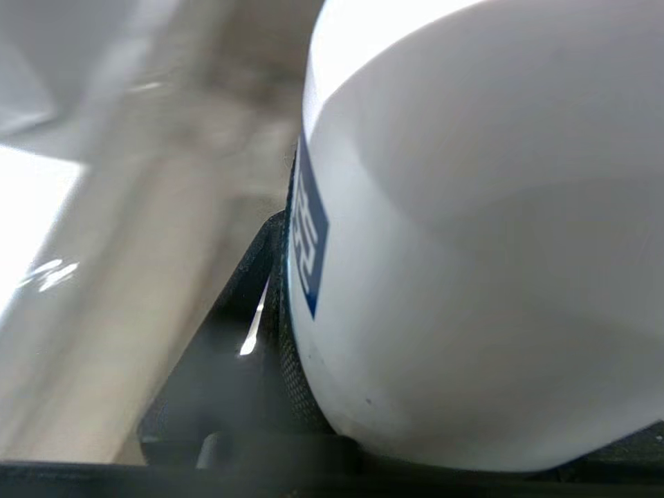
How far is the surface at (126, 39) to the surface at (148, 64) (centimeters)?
1.2 cm

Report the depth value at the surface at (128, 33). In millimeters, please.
183 mm

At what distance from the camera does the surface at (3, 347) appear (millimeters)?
160 mm

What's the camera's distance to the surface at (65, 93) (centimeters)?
16.7 cm

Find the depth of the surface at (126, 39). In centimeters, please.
18.3 cm

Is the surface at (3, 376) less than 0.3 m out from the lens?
yes

